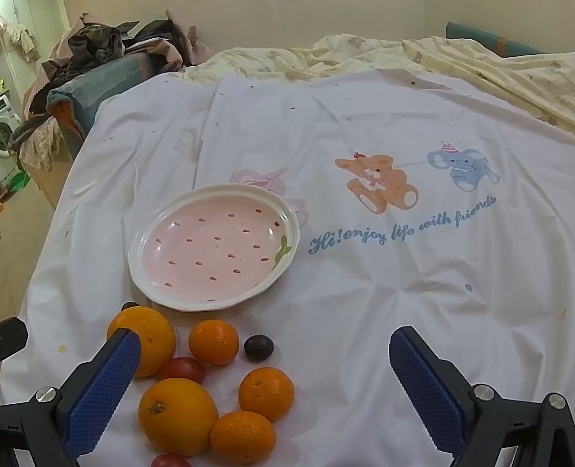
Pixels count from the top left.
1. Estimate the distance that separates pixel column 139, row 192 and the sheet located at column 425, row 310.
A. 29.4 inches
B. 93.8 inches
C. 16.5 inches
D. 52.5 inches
C. 16.5 inches
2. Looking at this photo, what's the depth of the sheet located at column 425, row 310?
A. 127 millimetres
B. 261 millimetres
B. 261 millimetres
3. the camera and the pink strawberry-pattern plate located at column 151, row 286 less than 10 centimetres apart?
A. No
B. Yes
A. No
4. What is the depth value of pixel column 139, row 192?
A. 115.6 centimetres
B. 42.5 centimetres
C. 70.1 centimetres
B. 42.5 centimetres
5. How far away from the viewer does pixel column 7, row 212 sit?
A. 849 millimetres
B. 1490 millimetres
B. 1490 millimetres
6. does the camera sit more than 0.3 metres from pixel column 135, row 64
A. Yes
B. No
A. Yes
